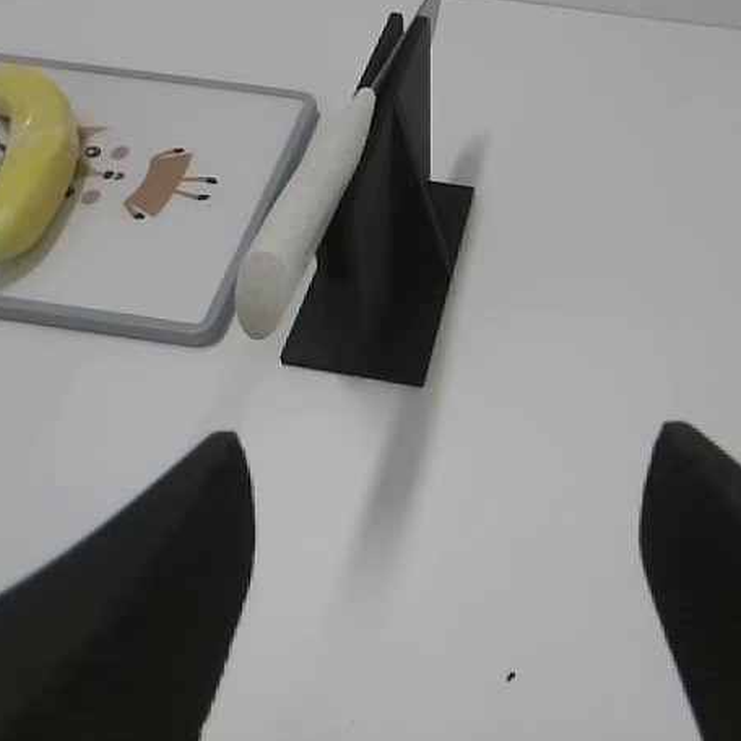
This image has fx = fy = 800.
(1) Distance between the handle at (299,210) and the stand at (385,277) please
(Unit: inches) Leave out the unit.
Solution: 5
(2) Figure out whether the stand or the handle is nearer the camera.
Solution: handle
